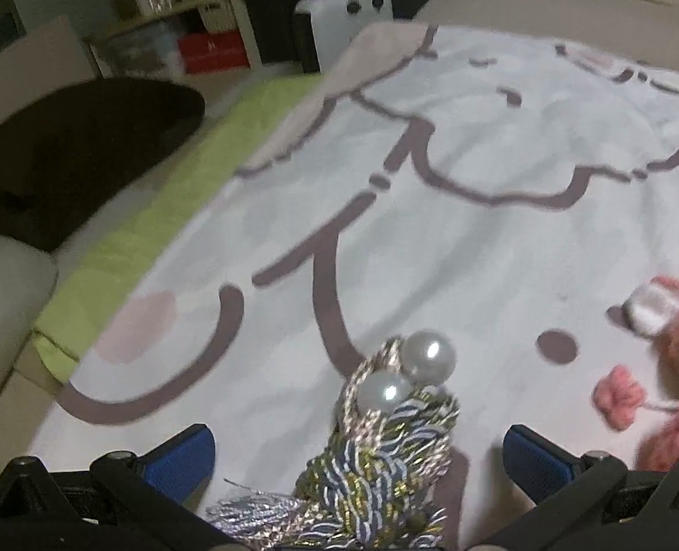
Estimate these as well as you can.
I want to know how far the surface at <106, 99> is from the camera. 81.7 cm from the camera.
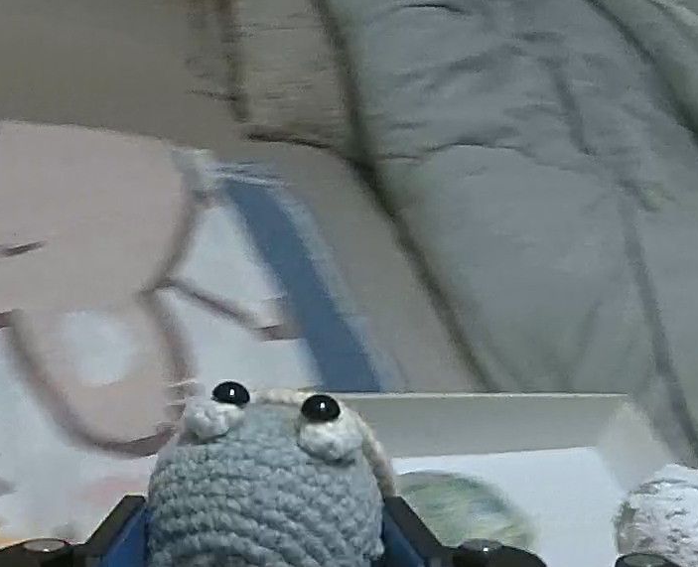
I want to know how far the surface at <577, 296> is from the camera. 57.0 cm from the camera.
